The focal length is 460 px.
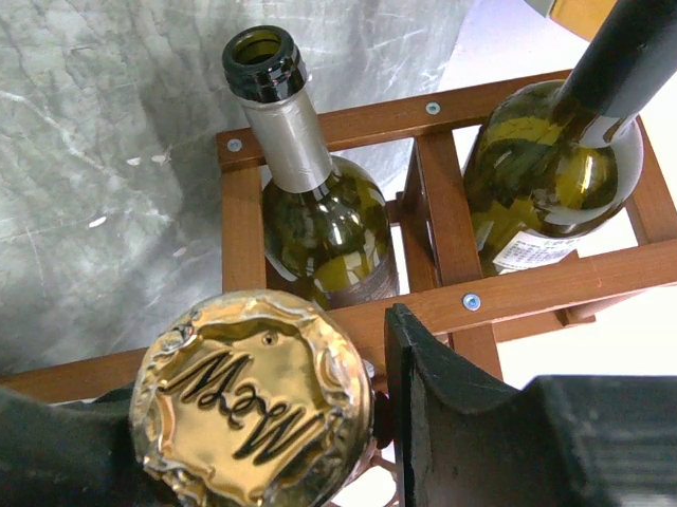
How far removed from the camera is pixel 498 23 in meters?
0.463

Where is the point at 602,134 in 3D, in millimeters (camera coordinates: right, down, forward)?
(101, -46, 172)

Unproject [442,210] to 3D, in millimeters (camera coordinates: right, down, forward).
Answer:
(53, -22, 231)

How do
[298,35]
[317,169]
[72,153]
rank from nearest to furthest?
[72,153]
[317,169]
[298,35]

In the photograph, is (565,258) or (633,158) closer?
(633,158)

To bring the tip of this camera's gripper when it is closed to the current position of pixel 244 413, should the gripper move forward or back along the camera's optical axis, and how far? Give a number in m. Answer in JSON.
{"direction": "back", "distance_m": 0.077}

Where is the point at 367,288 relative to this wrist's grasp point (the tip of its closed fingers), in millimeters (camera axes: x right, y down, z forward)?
(19, 3, 118)

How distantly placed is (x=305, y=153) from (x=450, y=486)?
0.160 m

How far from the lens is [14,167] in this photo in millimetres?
157

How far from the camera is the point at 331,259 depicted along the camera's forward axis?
24.2 cm

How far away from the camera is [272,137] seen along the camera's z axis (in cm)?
18.8

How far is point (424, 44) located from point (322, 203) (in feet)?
0.883

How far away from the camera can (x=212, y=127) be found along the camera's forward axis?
233 millimetres

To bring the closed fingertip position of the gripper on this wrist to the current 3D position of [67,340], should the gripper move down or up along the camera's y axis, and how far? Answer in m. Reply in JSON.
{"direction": "down", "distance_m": 0.027}

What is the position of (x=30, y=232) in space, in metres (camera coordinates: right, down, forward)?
(-0.119, -0.008, 0.178)

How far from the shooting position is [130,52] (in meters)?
0.169

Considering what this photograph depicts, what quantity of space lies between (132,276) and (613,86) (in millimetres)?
238

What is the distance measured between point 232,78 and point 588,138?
0.455 feet

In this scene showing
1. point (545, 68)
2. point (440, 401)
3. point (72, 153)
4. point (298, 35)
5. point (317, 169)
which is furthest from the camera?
point (545, 68)

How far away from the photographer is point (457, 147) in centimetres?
26.7

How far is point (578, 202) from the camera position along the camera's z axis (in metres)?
0.193

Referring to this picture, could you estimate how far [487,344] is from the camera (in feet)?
0.672

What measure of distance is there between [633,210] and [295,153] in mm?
167

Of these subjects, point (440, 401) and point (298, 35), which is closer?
point (440, 401)

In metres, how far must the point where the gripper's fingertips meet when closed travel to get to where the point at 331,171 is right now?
0.095

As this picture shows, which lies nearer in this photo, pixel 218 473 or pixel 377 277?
pixel 218 473

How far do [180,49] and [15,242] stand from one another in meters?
0.099
